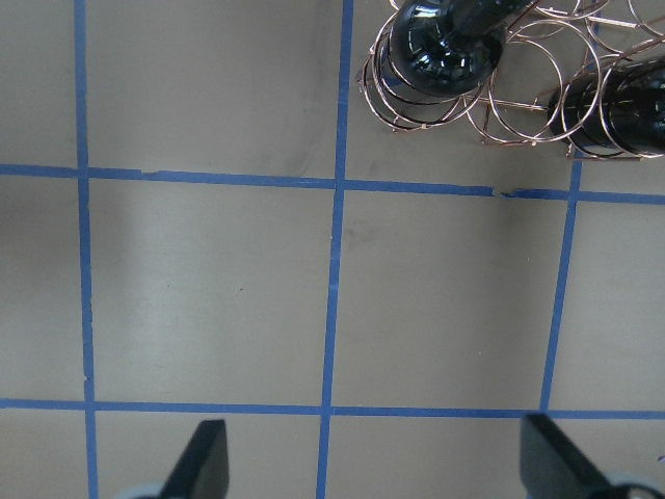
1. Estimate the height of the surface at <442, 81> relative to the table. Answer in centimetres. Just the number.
16.4
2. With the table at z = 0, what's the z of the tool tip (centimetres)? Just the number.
32.6
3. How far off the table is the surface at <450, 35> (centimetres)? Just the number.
19.1
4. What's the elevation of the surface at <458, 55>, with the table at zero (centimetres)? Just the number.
18.1
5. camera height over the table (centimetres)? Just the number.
47.2
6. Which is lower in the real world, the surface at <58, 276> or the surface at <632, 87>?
surface at <58, 276>
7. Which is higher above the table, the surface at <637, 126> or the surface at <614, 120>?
surface at <637, 126>
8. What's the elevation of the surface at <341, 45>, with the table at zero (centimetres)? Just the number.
0.0
